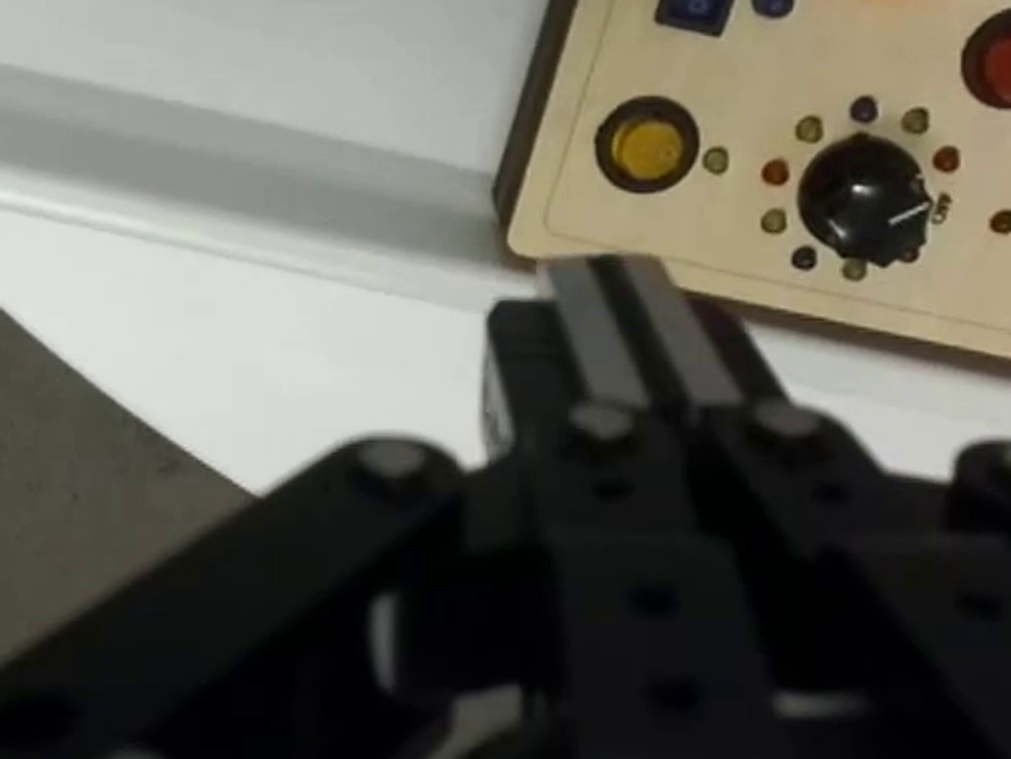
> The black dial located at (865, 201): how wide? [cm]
2.8 cm
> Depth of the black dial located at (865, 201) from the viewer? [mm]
329 mm
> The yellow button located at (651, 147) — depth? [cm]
33.1 cm
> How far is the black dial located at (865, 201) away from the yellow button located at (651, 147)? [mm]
49 mm
